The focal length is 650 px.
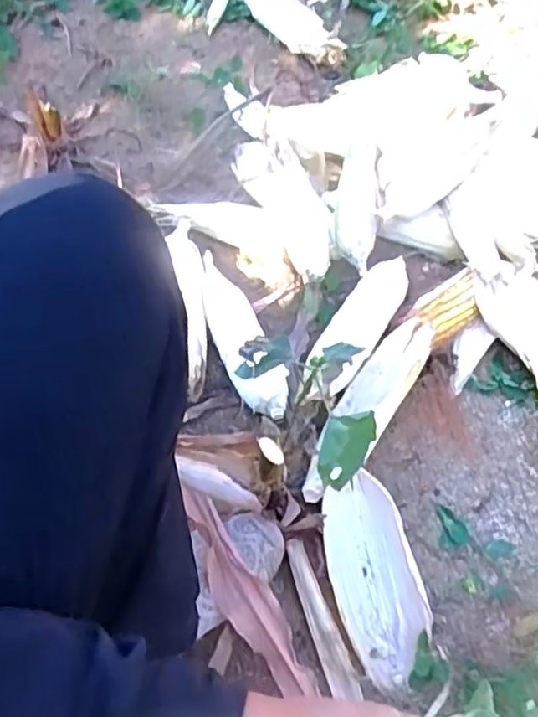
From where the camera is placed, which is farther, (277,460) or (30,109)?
(30,109)

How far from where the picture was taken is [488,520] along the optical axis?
674 millimetres

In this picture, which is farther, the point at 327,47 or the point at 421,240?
the point at 327,47

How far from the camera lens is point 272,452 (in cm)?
56.9

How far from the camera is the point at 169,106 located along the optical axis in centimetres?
96.4

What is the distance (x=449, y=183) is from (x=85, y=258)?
0.56m

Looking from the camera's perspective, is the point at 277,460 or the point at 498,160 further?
the point at 498,160

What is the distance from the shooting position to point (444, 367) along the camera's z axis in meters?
0.74

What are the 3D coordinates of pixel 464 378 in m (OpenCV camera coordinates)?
(0.223, 0.022, 0.744)

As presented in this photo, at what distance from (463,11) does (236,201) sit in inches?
24.45

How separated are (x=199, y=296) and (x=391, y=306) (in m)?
0.24

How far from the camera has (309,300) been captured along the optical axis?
0.77 m

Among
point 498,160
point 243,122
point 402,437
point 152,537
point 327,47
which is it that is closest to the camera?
point 152,537

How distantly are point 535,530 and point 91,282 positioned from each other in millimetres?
531

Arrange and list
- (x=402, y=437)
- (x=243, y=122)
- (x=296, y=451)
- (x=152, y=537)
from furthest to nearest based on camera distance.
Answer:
(x=243, y=122)
(x=402, y=437)
(x=296, y=451)
(x=152, y=537)

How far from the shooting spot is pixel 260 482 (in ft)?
2.01

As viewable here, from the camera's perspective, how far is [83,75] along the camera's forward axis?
100.4 cm

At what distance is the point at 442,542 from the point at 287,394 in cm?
22.0

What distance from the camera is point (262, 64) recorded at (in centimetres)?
103.9

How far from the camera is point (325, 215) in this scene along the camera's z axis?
812 millimetres

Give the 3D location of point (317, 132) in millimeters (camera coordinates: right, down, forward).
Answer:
(65, -301, 877)

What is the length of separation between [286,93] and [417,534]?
694 mm

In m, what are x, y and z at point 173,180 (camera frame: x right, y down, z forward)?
(-0.129, -0.240, 0.888)
